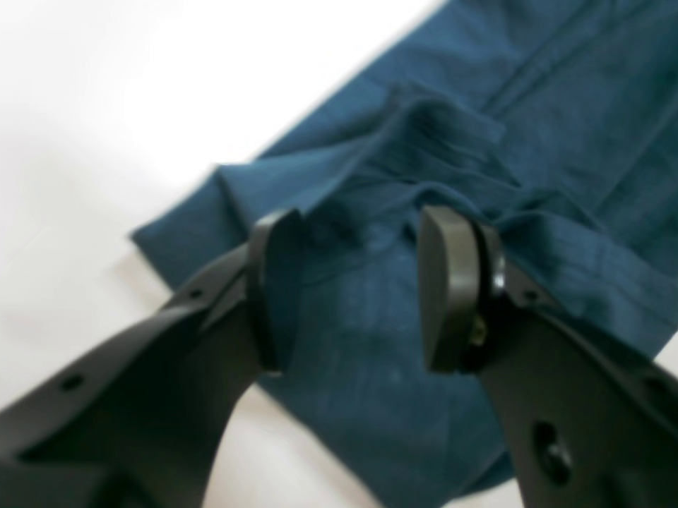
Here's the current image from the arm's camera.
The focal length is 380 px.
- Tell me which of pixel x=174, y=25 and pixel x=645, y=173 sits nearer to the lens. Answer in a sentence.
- Measured from the camera, the closer of pixel x=174, y=25 and pixel x=645, y=173 is pixel x=645, y=173.
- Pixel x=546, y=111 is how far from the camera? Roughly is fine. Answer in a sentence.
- The distance from the camera to pixel x=546, y=111 is 17 cm.
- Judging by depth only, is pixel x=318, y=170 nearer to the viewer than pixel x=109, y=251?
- Yep
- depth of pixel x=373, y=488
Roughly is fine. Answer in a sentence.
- The distance from the camera to pixel x=373, y=488 is 19 cm.
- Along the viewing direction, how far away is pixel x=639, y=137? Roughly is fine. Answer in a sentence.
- Pixel x=639, y=137 appears at a camera distance of 17 cm.
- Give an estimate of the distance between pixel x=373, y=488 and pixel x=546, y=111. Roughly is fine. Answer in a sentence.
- The distance from pixel x=373, y=488 to pixel x=546, y=111 is 20 cm.
